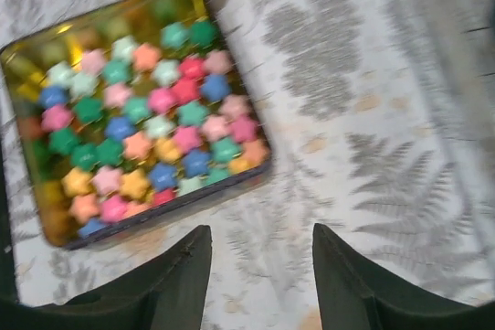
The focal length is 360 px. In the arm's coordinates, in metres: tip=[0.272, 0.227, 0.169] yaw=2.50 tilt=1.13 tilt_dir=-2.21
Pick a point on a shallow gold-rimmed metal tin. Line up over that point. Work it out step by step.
Shallow gold-rimmed metal tin: at (142, 15)
Spot straight below the gripper: (266, 256)
Offset right in the picture ≈ -0.104 m
Offset up in the picture ≈ 0.194 m
Picture right, in the arm's axes = (cos(yaw), sin(yaw)) = (cos(2.50), sin(2.50)) = (-0.801, 0.598)
Picture up, in the arm's axes = (-sin(yaw), cos(yaw)) = (-0.598, -0.801)
Move = offset right × picture right + offset up × picture up = -0.104 × (-0.801, 0.598) + 0.194 × (-0.598, -0.801) = (-0.033, -0.218) m
Target = tip + move = (0.272, 0.227) + (-0.033, -0.218) = (0.239, 0.009) m
Length of the move = √((-0.033)² + (-0.218)²) = 0.220 m
Already lined up (within 0.02 m)? 0.220 ≥ 0.02, so no
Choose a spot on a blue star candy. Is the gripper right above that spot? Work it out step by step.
Blue star candy: at (162, 175)
Spot straight below the gripper: (266, 256)
Offset right in the picture ≈ -0.082 m
Offset up in the picture ≈ 0.062 m
Picture right, in the arm's axes = (cos(yaw), sin(yaw)) = (cos(2.50), sin(2.50)) = (-0.801, 0.598)
Picture up, in the arm's axes = (-sin(yaw), cos(yaw)) = (-0.598, -0.801)
Move = offset right × picture right + offset up × picture up = -0.082 × (-0.801, 0.598) + 0.062 × (-0.598, -0.801) = (0.029, -0.099) m
Target = tip + move = (0.272, 0.227) + (0.029, -0.099) = (0.301, 0.128) m
Length of the move = √(0.029² + (-0.099)²) = 0.103 m
Lined up (within 0.02 m)? 0.103 ≥ 0.02, so no
